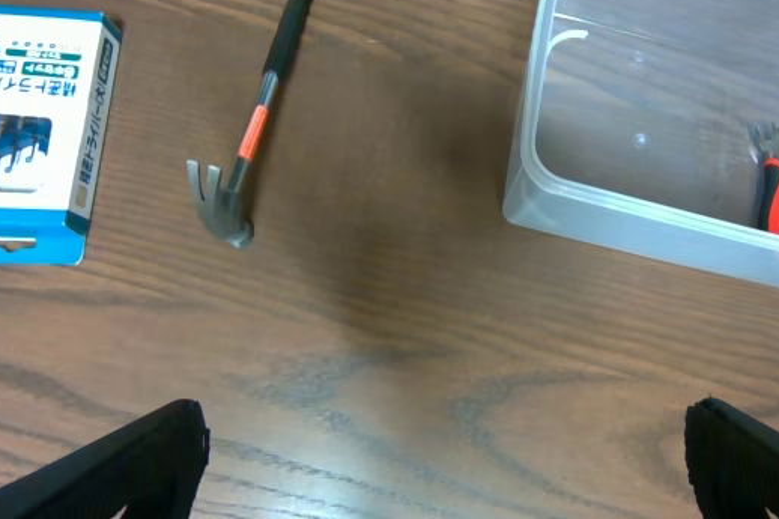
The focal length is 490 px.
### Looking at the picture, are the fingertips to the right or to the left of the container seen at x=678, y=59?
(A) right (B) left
B

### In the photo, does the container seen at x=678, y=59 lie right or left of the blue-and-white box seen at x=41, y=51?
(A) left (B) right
B

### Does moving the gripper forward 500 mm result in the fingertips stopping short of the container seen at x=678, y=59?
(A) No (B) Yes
A

